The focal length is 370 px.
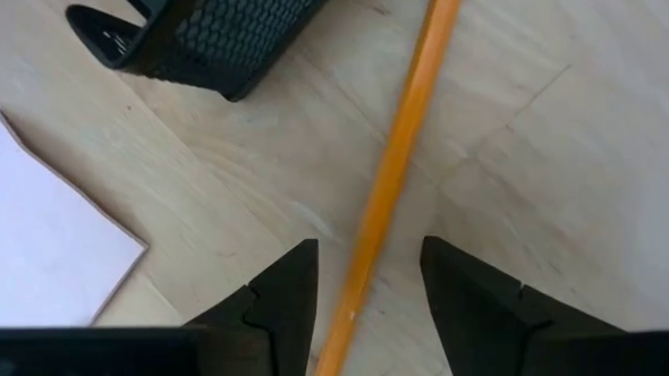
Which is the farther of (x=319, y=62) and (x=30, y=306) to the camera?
(x=30, y=306)

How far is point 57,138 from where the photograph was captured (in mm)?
128

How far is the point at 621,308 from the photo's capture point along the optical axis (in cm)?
11.3

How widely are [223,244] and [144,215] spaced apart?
0.030 metres

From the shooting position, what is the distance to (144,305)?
136 millimetres

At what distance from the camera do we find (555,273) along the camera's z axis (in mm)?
113

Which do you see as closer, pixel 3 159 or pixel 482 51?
pixel 482 51

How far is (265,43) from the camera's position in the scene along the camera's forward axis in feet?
0.335

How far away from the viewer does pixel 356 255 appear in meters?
0.117

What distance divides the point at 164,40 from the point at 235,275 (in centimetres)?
8.3

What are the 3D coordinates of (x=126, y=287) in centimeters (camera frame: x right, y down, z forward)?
(-7.8, 3.7, 13.5)

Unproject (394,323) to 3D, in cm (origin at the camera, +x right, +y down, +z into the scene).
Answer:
(2.0, 4.6, 12.3)

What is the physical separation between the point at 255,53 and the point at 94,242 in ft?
0.299

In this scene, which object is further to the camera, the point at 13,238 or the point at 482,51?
the point at 13,238

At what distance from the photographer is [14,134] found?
0.128m

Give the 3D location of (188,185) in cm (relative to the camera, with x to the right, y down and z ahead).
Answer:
(-5.0, -0.1, 12.5)

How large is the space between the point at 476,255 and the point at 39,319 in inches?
6.42

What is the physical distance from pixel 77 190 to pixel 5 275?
48mm

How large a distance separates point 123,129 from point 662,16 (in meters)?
0.165

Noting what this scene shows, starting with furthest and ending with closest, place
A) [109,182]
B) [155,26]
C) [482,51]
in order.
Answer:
[109,182] > [482,51] > [155,26]

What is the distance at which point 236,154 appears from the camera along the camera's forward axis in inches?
4.79

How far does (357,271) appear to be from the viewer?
11.7 centimetres

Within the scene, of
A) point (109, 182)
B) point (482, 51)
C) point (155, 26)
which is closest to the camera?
point (155, 26)
